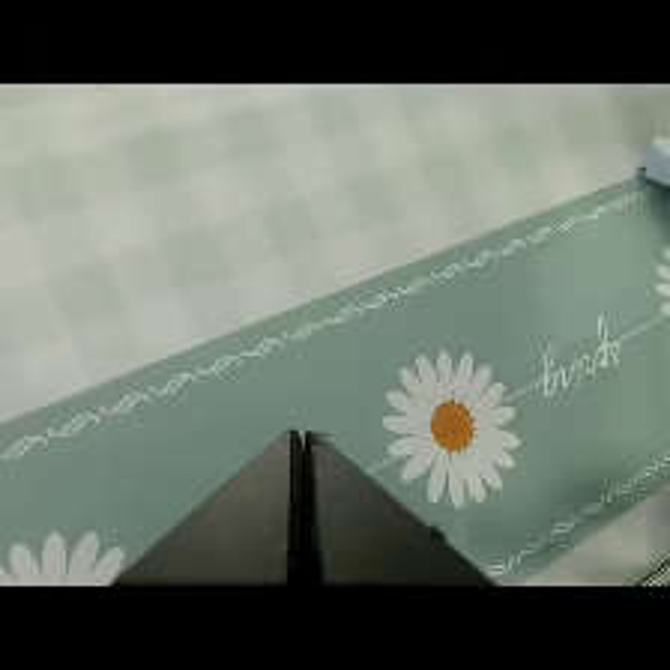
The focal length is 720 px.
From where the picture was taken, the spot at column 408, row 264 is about 57.7 cm away.
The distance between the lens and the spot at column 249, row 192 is 53.7 cm.
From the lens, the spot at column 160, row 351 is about 48.8 cm away.
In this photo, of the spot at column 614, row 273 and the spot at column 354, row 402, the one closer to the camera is the spot at column 354, row 402.
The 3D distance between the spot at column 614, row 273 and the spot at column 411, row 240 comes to 21.3 cm.
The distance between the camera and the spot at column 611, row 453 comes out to 61.7 cm.
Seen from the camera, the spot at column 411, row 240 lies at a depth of 58.2 cm.
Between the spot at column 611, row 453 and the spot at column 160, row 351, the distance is 39.3 cm.
